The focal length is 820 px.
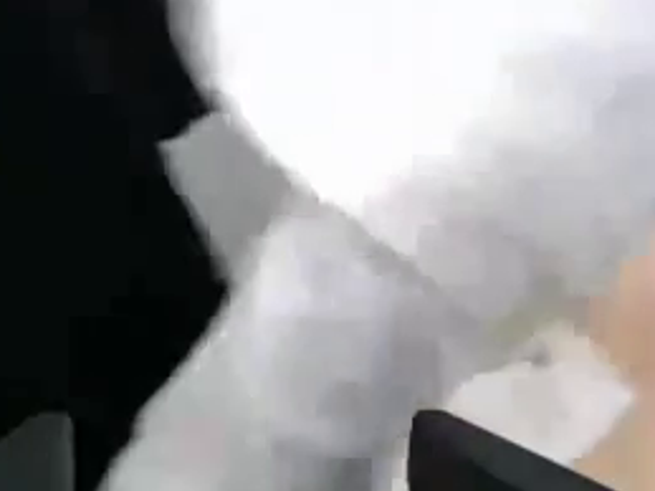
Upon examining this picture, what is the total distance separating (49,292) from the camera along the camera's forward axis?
1.506ft

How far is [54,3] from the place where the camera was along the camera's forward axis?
428mm

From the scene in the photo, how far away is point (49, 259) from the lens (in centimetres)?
45.5

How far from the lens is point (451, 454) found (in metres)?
0.096

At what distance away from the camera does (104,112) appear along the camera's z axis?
1.557 ft

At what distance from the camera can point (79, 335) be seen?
0.485 m

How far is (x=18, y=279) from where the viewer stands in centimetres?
44.0

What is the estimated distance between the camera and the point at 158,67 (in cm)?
49.2

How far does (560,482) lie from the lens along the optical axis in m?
0.086
